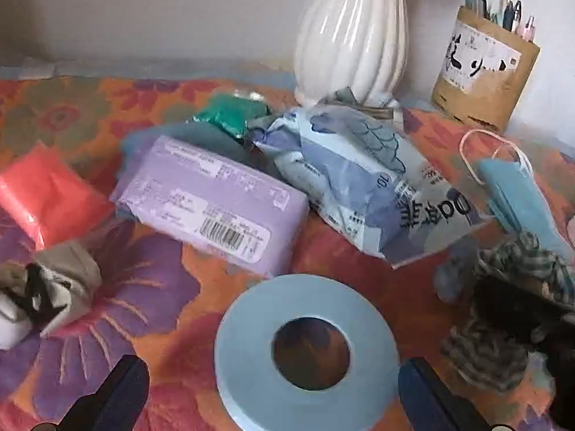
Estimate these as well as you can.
Operator: width of the purple tissue pack near (210, 201)? Tell me briefly.
Robot: Approximately 0.042m.
Operator: Which one is less deep in the scene, the white vase near (355, 29) or the purple tissue pack near (210, 201)? Tell me briefly.
Robot: It looks like the purple tissue pack is nearer.
